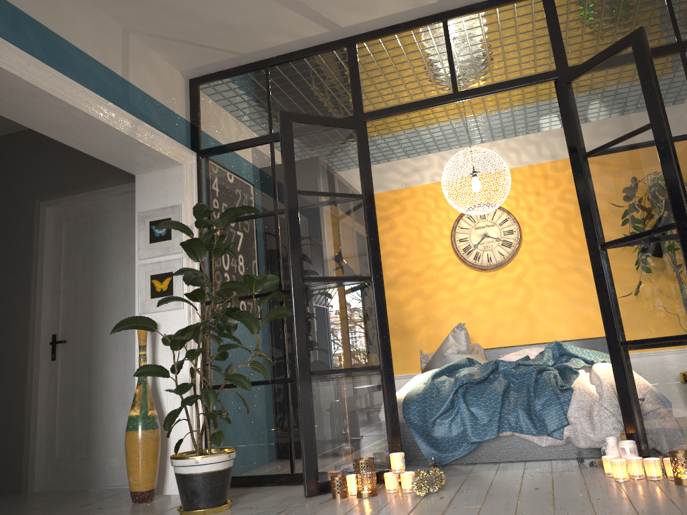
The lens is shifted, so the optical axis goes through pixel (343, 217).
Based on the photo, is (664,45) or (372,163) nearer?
(664,45)

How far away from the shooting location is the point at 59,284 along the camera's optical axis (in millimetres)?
4911

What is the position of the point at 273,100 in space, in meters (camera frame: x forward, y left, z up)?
(4.41, 0.52, 0.87)

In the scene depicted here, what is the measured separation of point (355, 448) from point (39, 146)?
3.77 m

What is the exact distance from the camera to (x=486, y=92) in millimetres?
3885

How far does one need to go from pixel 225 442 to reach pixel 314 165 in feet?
6.29

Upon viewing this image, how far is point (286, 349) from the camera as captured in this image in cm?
394

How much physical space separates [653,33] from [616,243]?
1.36 m

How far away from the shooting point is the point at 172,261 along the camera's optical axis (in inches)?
165

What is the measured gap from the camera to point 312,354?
11.4 feet

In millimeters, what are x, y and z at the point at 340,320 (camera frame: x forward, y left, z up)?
(3620, 18, -630)

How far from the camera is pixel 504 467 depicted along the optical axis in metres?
3.64

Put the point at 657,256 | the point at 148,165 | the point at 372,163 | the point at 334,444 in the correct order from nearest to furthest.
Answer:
the point at 657,256 → the point at 334,444 → the point at 148,165 → the point at 372,163

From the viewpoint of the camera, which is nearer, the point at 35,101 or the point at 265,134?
the point at 35,101

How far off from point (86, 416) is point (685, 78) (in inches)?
188

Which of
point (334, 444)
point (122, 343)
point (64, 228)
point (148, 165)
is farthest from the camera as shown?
point (64, 228)

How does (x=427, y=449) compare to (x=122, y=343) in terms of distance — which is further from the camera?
(x=122, y=343)

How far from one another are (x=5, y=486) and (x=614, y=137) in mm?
4948

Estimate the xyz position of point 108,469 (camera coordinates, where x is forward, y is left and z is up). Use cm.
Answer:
(439, 174, -187)

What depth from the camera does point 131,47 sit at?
401 centimetres

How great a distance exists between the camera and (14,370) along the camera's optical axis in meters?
4.72

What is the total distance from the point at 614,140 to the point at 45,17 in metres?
3.25

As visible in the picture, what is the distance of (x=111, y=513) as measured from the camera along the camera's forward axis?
3360 mm
